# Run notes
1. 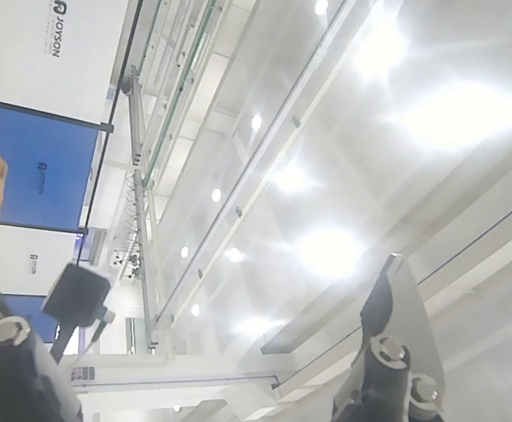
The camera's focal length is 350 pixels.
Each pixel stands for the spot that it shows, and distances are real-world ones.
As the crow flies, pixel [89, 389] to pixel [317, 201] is 4.8 metres.
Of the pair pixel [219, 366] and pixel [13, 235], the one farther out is pixel [219, 366].
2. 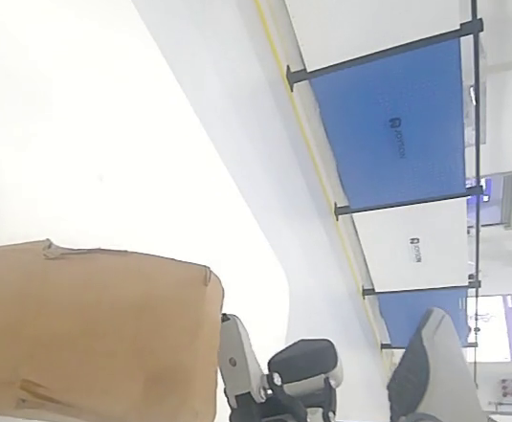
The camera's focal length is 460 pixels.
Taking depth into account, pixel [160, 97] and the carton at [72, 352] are 0.4 metres apart.
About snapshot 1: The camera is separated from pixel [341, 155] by 5.1 metres.
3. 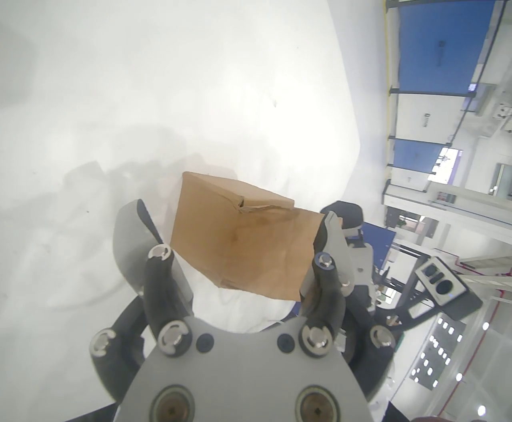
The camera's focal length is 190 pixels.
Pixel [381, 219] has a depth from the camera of 5.8 metres.
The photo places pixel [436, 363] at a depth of 4.3 metres.
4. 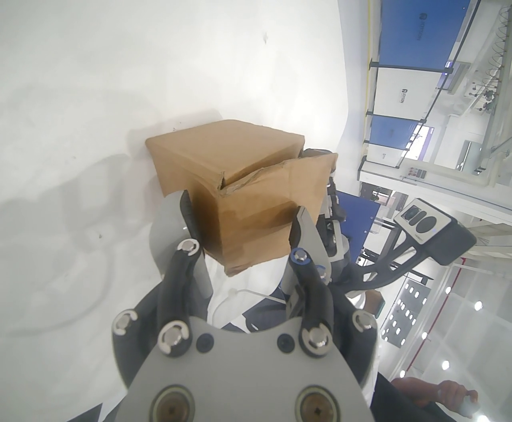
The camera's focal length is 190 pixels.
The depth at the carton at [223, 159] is 0.1 metres.
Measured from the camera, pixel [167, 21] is 0.1 metres away.
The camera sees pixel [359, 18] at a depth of 2.0 metres.
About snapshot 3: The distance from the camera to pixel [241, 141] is 0.2 metres.
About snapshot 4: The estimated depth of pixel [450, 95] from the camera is 4.2 metres.
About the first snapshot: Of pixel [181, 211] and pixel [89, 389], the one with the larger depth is pixel [181, 211].
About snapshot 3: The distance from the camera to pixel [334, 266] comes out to 0.1 metres.
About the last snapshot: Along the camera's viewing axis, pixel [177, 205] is 0.1 metres out.
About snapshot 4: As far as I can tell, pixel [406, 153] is 4.6 metres from the camera.
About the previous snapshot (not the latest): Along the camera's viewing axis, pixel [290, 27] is 0.2 metres out.
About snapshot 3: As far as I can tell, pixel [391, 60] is 2.6 metres from the camera.
